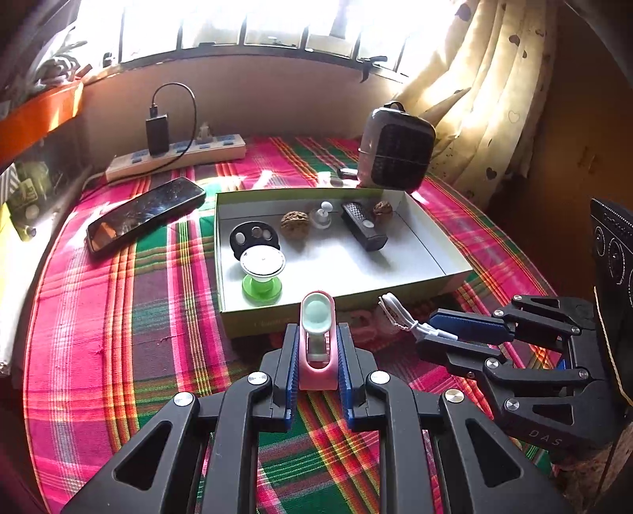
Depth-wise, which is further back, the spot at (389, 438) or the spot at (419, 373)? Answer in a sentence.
Comparing the spot at (419, 373) and the spot at (389, 438), the more distant object is the spot at (419, 373).
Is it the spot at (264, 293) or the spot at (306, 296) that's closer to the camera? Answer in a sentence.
From the camera's viewpoint, the closer of the spot at (264, 293) and the spot at (306, 296) is the spot at (306, 296).
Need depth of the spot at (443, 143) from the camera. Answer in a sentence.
In this image, the depth of the spot at (443, 143) is roughly 22.7 in.
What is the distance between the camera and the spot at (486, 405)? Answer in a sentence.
The camera sees the spot at (486, 405) at a depth of 6.0 in.
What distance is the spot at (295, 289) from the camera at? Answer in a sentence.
The z-distance from the camera to the spot at (295, 289) is 8.1 in.
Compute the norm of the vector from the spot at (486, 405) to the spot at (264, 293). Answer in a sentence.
The actual distance between the spot at (486, 405) and the spot at (264, 293) is close to 8.7 in.
